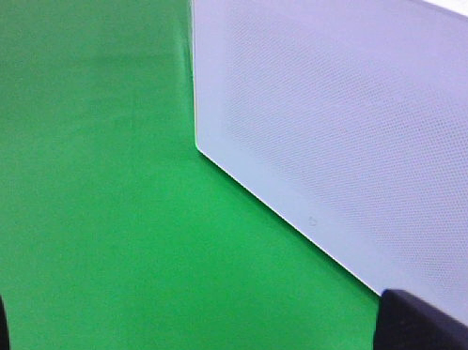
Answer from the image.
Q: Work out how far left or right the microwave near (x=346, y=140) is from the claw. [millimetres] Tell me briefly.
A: Around 117 mm to the right.
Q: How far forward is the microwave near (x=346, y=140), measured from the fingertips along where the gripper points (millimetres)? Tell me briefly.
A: 239 mm.
